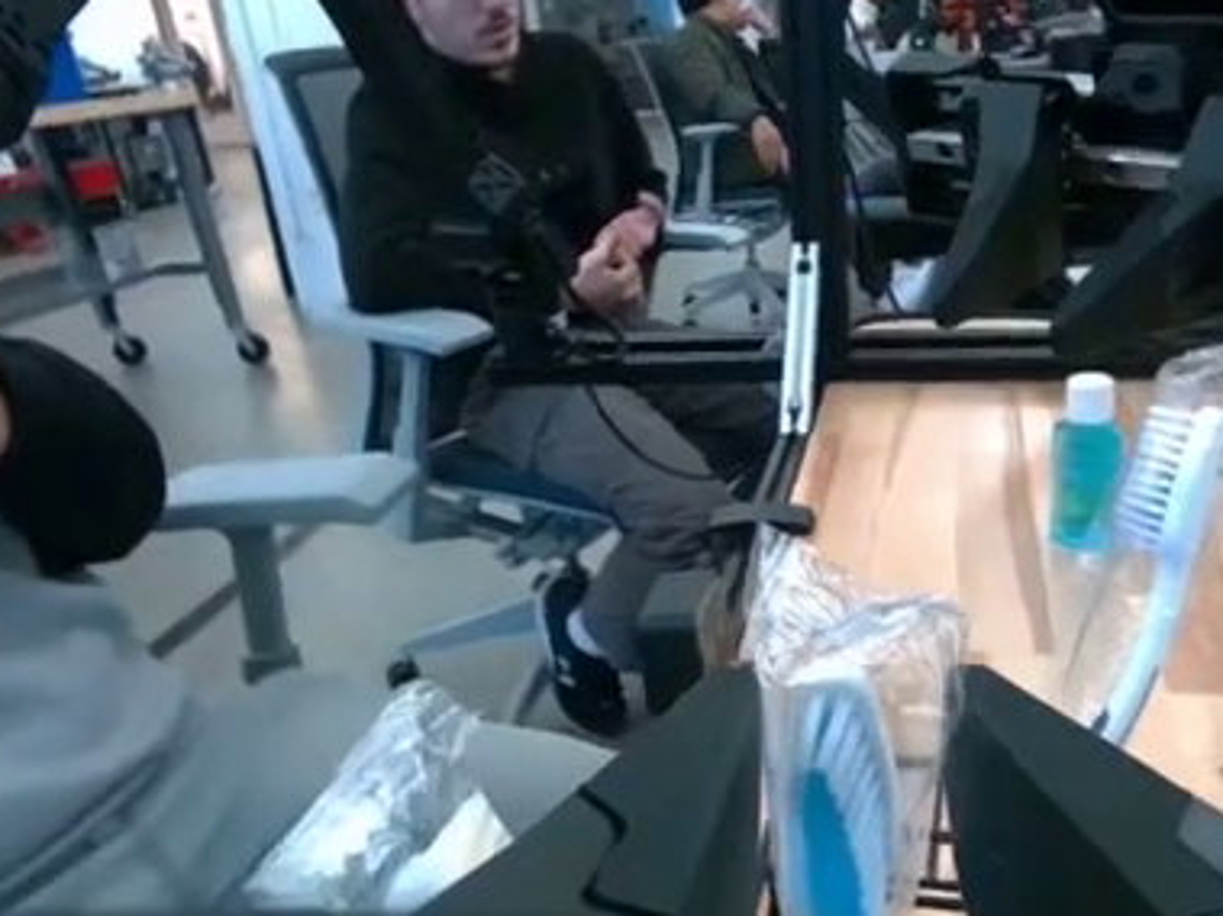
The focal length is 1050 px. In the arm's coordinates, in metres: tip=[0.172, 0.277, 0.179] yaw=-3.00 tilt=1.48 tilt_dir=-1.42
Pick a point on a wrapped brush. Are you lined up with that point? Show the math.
Wrapped brush: at (830, 798)
Where the gripper would land if it went straight down: below the image
Offset right in the image ~ -0.004 m
Offset up in the image ~ -0.011 m (as if seen from straight overhead; perspective puts the point's pixel above the landing spot)
Image right, in the arm's axes = (cos(yaw), sin(yaw)) = (cos(-3.00), sin(-3.00)) = (-0.990, -0.141)
Image up, in the arm's axes = (-sin(yaw), cos(yaw)) = (0.141, -0.990)
Move = offset right * image right + offset up * image up = -0.004 * (-0.990, -0.141) + (-0.011) * (0.141, -0.990) = (0.002, 0.011) m
Goal = tip + move = (0.172, 0.277) + (0.002, 0.011) = (0.174, 0.288) m
Length of the move = sqrt(0.002**2 + 0.011**2) = 0.011 m
Lined up (within 0.02 m)? 0.011 < 0.02, so yes
